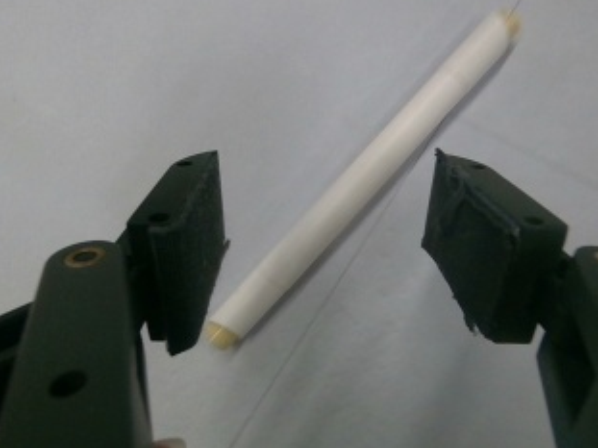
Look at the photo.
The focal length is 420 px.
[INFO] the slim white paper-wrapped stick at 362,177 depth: 14 centimeters
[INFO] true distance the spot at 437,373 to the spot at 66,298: 11 centimeters
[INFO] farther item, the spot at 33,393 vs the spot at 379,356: The spot at 379,356
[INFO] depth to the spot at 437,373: 13 centimeters
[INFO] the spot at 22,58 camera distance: 19 centimeters
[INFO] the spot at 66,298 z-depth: 7 centimeters
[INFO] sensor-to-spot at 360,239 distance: 14 centimeters
